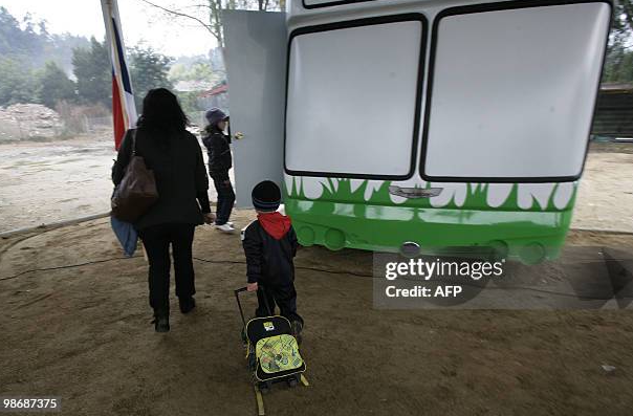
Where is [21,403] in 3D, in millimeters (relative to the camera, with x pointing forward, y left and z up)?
(2133, 1744, -1159)

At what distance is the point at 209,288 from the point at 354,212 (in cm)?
165

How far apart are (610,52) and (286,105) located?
16.0m

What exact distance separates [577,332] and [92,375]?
354 centimetres

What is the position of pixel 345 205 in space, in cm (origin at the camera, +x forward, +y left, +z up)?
(321, -26, 2)

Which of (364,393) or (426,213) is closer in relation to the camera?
(364,393)

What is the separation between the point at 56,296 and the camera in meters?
3.47

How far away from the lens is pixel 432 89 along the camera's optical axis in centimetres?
278

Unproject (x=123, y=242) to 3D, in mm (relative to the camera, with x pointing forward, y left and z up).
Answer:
(2674, 1433, -257)

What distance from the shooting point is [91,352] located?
8.54 ft

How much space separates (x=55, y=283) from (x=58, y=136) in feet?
92.0

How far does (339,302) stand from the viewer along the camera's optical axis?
3.34 metres

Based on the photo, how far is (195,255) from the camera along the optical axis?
447 centimetres

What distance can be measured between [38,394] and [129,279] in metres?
1.66

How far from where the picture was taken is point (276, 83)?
3538mm

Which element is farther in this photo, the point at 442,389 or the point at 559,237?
the point at 559,237

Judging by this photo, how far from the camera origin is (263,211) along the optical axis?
2321mm

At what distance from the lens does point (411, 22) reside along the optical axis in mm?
2705

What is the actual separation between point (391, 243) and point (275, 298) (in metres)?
1.20

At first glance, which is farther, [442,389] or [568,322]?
[568,322]

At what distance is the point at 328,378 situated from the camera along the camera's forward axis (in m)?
2.32

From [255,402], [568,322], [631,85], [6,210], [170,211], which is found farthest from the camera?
[631,85]

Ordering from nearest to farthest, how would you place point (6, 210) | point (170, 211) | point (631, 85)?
1. point (170, 211)
2. point (6, 210)
3. point (631, 85)
